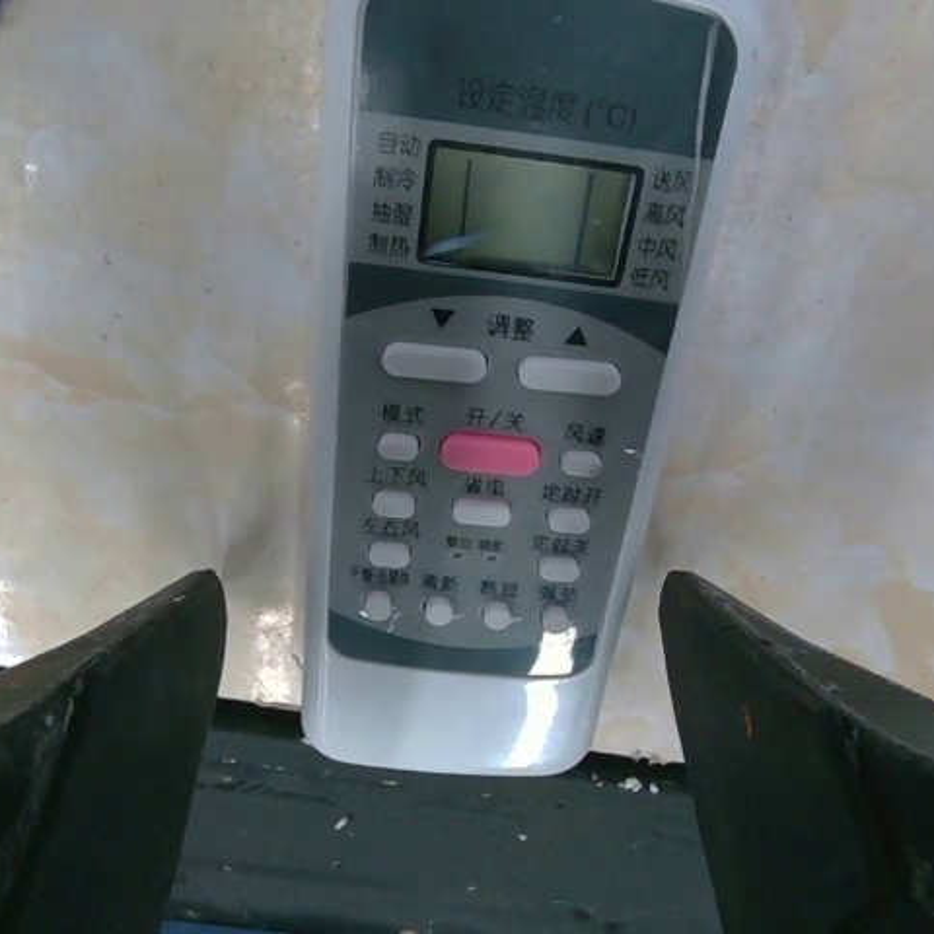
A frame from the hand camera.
Relative to the jaws, the side-to-side position of the white remote control at (x=536, y=117) is 1.3 centimetres right.
For the fingertips to be even with the white remote control at (x=536, y=117), the arm must advance 1.9 centimetres.
